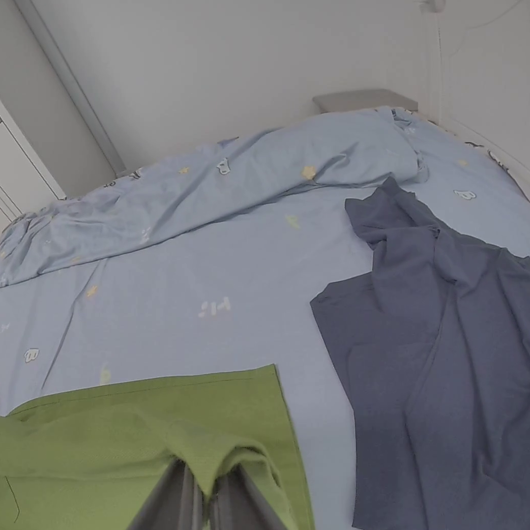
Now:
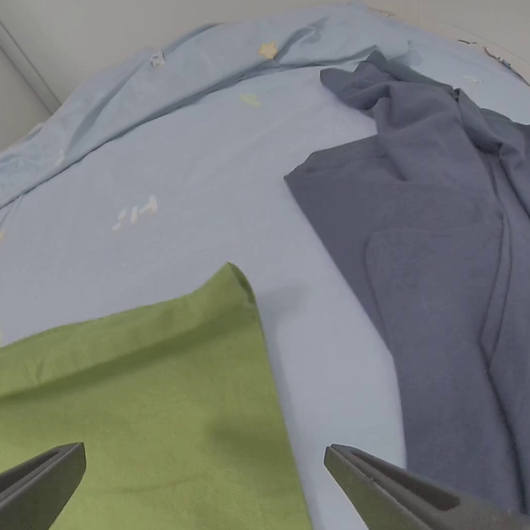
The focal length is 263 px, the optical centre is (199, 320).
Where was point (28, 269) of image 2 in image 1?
[127, 329]
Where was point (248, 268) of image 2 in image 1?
[284, 359]
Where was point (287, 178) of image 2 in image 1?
[311, 302]
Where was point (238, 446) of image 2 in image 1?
[273, 450]
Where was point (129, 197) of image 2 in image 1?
[208, 293]
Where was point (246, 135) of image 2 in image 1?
[289, 258]
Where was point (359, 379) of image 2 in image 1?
[334, 423]
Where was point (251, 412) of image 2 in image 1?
[280, 435]
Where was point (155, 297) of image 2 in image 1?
[229, 369]
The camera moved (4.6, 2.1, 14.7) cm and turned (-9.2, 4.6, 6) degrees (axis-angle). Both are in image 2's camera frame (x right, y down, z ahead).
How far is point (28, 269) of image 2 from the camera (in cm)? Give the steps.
In image 1: (127, 329)
Lens distortion: too large to triangulate
Estimated depth: about 27.6 cm
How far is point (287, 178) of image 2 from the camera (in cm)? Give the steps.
In image 1: (311, 302)
Lens distortion: too large to triangulate
Estimated depth: about 19.1 cm
